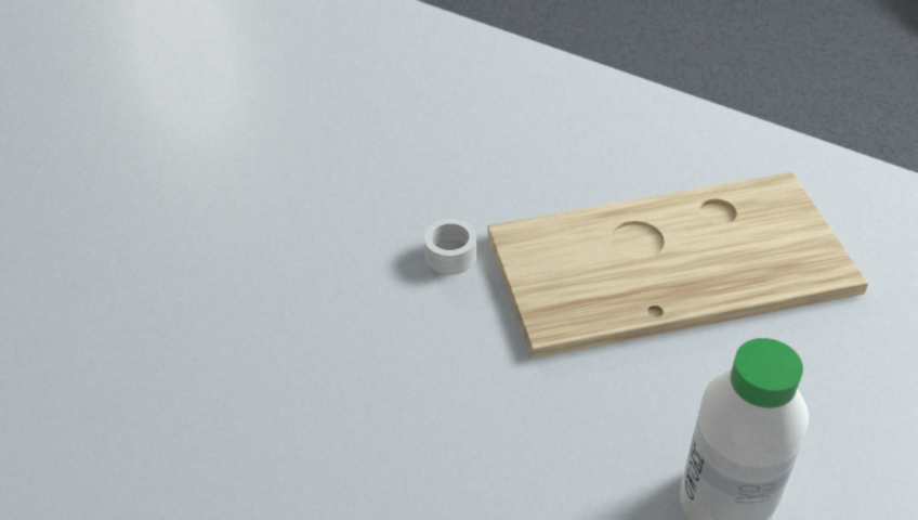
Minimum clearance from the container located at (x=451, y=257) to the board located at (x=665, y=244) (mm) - 11 mm
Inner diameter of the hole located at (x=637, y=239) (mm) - 34 mm
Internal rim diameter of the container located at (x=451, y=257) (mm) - 24 mm
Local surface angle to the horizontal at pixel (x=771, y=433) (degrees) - 63 deg
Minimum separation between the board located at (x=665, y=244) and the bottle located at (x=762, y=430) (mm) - 90 mm
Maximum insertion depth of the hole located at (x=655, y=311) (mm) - 3 mm
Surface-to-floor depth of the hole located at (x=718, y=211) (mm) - 4 mm
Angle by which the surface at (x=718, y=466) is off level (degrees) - 90 deg
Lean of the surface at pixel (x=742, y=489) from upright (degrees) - 0 deg
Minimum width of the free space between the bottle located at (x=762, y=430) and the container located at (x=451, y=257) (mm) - 190 mm
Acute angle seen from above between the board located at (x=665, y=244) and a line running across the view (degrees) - 13 deg
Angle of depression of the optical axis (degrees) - 46 deg
